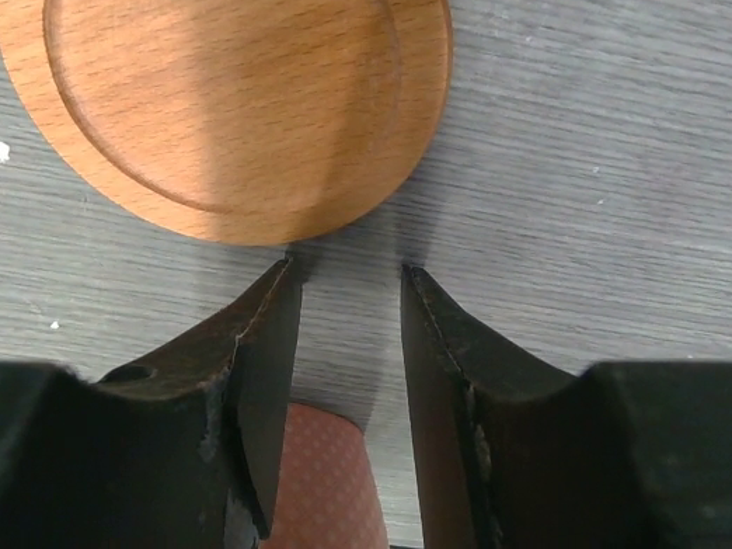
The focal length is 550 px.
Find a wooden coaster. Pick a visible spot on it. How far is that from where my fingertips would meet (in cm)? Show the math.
Where the fingertips would meet: at (348, 278), depth: about 14.9 cm
Wooden coaster: at (226, 44), depth: about 10.7 cm
Ahead = object depth - fingertip depth = 10.7 - 14.9 = -4.2 cm
Right of the fingertips: about -2.3 cm
Down from the fingertips: about -5.1 cm
Straight-line distance = sqrt(ahead^2 + right^2 + down^2) = sqrt((-4.2)^2 + (-2.3)^2 + (-5.1)^2) = 7.0 cm
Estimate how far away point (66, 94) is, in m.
0.114
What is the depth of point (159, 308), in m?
0.160
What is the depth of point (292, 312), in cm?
13.6
